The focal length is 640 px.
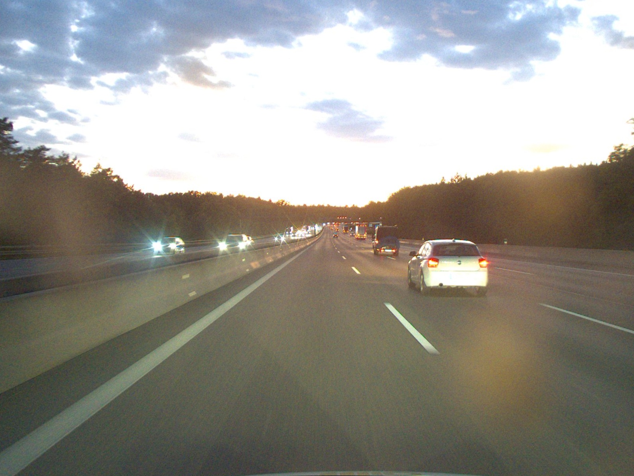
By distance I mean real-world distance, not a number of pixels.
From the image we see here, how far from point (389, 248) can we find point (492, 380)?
44.9 m

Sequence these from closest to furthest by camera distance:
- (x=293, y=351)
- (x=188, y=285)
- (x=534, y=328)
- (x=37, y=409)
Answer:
(x=37, y=409), (x=293, y=351), (x=534, y=328), (x=188, y=285)

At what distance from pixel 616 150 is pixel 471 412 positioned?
225 ft

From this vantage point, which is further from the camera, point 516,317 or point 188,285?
point 188,285

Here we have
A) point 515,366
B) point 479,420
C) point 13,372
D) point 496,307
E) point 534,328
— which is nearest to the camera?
point 479,420

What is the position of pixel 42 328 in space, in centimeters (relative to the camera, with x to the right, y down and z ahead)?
(-315, 99, 747)

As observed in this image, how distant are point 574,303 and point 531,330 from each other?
456 centimetres

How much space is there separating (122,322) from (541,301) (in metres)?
9.48

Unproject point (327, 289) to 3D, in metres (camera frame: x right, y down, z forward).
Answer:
(0.31, 1.36, 17.91)

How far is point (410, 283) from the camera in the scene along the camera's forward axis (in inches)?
772

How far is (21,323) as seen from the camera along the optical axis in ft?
22.9

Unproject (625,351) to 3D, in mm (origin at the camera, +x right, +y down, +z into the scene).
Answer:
(4105, 1432, 8385)

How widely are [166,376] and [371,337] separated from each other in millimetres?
3619

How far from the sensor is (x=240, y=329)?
33.9 ft

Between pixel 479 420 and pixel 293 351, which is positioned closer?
pixel 479 420

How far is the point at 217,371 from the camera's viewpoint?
718 cm

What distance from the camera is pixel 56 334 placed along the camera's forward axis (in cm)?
780

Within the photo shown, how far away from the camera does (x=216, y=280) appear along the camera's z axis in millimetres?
18780

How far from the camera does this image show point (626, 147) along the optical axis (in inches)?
2567

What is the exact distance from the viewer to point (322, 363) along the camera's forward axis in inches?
296

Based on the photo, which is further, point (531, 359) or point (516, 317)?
point (516, 317)

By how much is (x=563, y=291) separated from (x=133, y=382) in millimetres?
13521

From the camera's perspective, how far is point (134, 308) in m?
10.9
